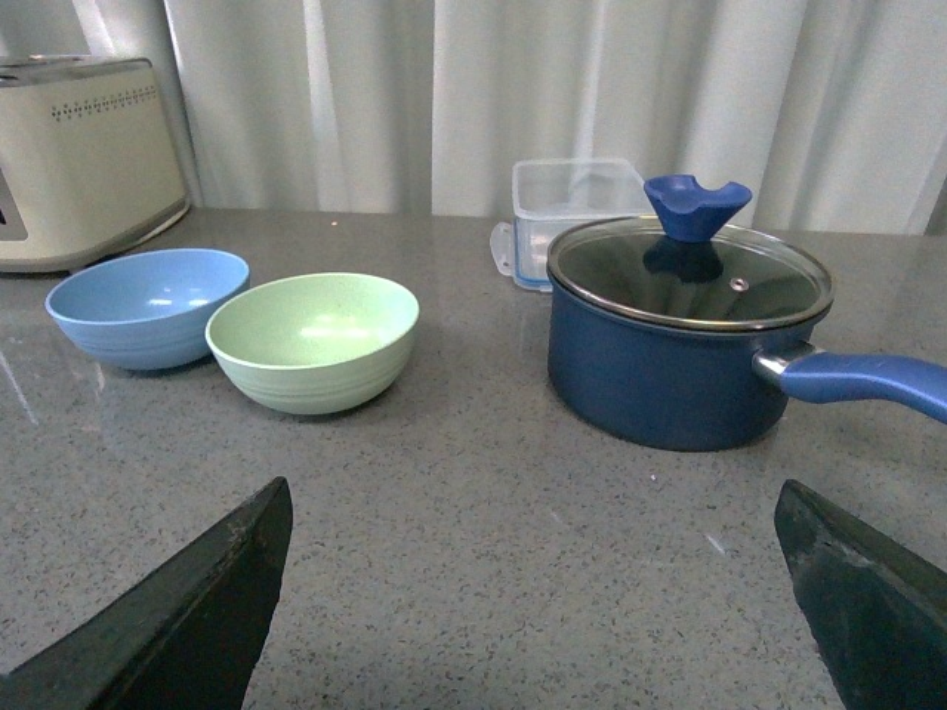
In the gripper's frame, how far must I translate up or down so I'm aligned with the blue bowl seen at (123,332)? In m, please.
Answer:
The gripper's vertical error to the blue bowl seen at (123,332), expressed in its own frame, is 0.106 metres down.
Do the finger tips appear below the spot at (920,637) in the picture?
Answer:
No.
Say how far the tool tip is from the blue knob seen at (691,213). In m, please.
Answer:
I estimate 0.284 metres.
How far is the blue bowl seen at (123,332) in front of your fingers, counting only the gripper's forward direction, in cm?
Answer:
Still 26.6 centimetres.
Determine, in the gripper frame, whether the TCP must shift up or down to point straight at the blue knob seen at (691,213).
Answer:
To aim directly at the blue knob seen at (691,213), the end effector must shift, in its own frame, down.
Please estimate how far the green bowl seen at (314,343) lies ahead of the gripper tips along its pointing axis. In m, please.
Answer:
That'd be 0.314 metres.
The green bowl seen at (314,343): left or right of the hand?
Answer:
Left, as far as I can tell.
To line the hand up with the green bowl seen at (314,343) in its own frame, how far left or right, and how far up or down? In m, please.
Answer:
The gripper should go 0.129 metres to the left and 0.140 metres down.
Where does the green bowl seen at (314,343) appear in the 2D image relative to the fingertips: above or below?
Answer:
In the 2D image, the green bowl seen at (314,343) is above the fingertips.
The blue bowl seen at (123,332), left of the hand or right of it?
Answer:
Left, no doubt.
